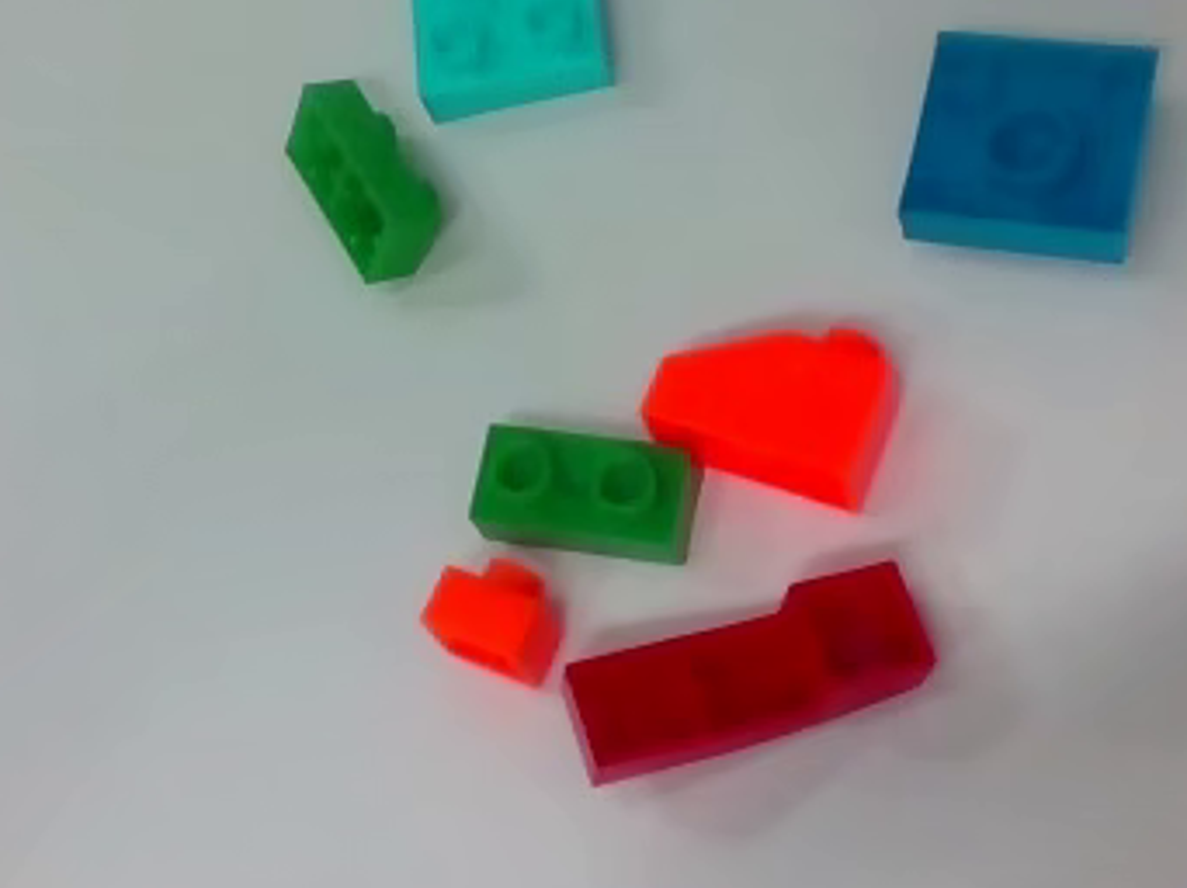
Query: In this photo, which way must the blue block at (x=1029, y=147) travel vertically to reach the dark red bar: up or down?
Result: down
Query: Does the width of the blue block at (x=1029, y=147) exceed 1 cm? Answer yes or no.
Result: Yes
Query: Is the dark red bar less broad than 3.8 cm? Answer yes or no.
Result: Yes
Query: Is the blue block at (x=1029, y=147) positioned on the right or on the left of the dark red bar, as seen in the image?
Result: right
